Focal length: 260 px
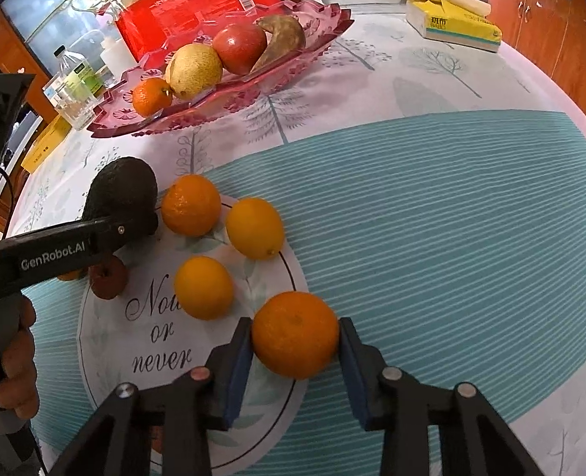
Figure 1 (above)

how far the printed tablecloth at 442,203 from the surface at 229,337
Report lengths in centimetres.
15.2 centimeters.
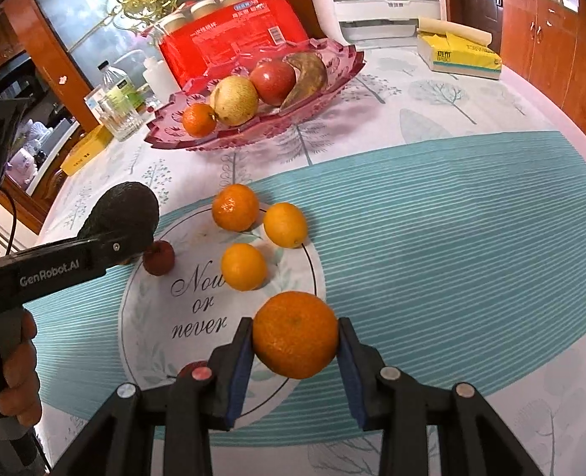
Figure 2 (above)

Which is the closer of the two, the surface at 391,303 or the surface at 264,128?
The surface at 391,303.
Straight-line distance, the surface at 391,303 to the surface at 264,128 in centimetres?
16.7 centimeters.
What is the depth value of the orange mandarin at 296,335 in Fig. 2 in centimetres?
9.3 centimeters.
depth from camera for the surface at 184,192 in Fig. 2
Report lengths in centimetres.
27.6 centimeters.
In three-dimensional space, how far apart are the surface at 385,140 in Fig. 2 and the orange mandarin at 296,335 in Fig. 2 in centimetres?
22.2 centimeters.
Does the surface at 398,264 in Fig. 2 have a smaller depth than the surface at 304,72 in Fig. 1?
Yes.
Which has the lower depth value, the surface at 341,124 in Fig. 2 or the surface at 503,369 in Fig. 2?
The surface at 503,369 in Fig. 2.
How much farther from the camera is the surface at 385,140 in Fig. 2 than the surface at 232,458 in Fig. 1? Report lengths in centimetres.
13.9 centimeters.
